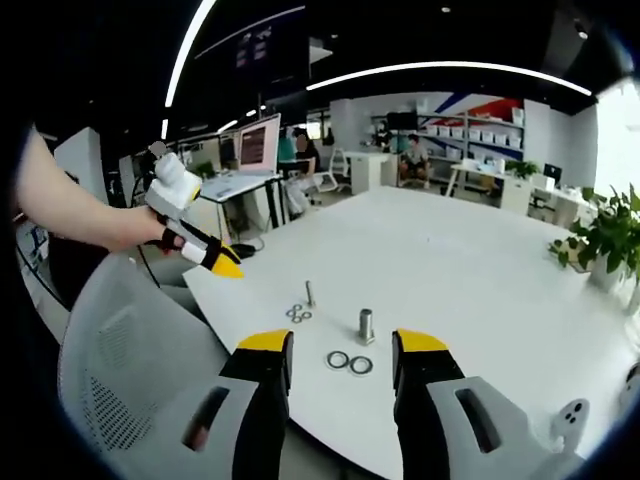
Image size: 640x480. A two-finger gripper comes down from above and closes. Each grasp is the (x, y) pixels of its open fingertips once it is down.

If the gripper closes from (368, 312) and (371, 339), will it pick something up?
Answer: Yes

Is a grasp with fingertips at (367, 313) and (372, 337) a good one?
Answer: Yes

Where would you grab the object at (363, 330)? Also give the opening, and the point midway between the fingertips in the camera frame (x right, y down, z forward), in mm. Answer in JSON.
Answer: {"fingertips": [[356, 321], [375, 328]], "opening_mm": 33, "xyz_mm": [50, 134, 305]}

